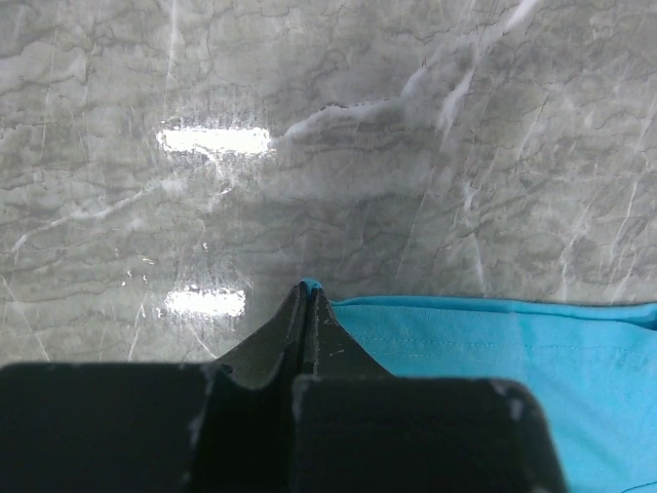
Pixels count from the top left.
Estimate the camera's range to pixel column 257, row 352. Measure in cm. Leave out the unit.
8.6
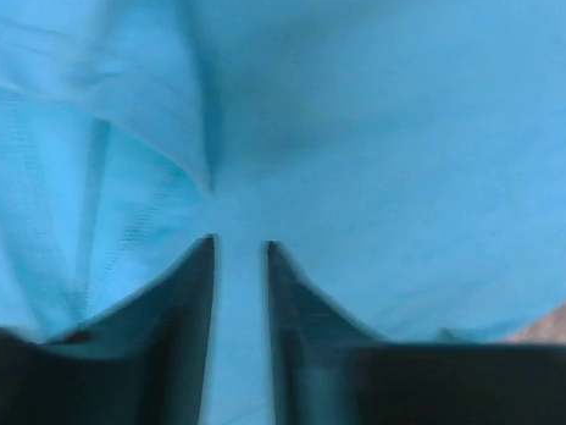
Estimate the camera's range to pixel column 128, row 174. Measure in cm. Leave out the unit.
17.7
